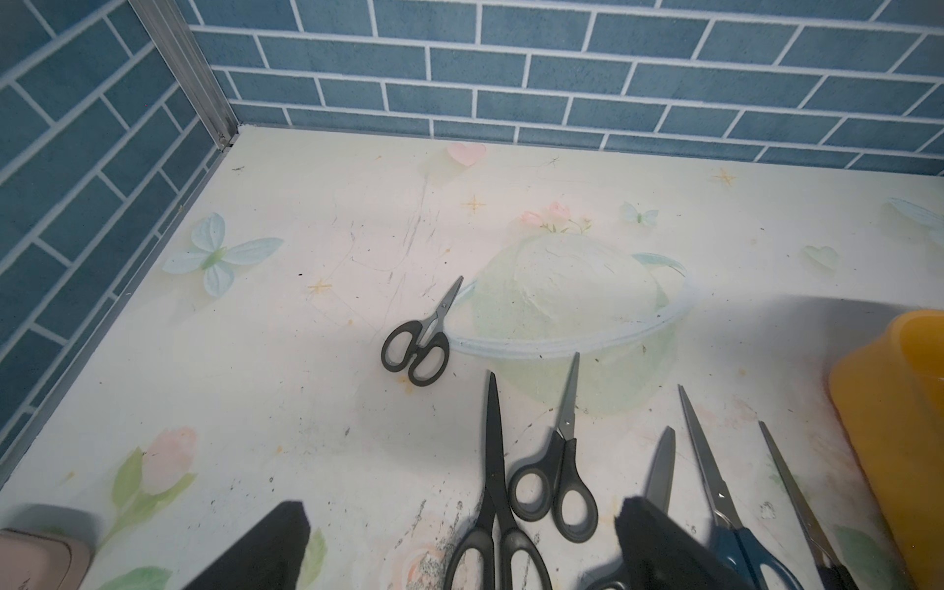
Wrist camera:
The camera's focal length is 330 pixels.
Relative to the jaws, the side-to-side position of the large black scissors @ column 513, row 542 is 1.4 in to the right.
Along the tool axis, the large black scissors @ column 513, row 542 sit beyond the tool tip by 2.9 in.
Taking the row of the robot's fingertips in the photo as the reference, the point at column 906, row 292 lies above it.
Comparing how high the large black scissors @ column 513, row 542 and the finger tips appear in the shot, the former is lower.
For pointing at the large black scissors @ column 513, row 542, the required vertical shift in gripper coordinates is down.
